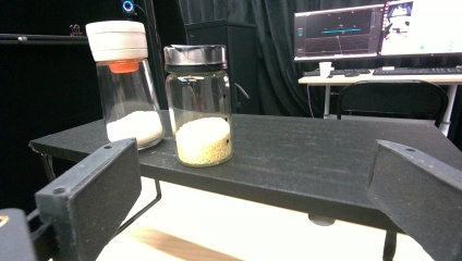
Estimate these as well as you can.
between the jar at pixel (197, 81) and the white cap at pixel (116, 36), the smaller one irl is the white cap.
From the camera's view, relative to the monitor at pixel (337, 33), the jar is on the left.
The jar is the target; the vertical direction the white cap at pixel (116, 36) needs to travel in the image is down.
The way the jar must go, vertically in the frame, to land at the monitor is up.
The horizontal direction the monitor must move in the image to reach the white cap at pixel (116, 36) is left.
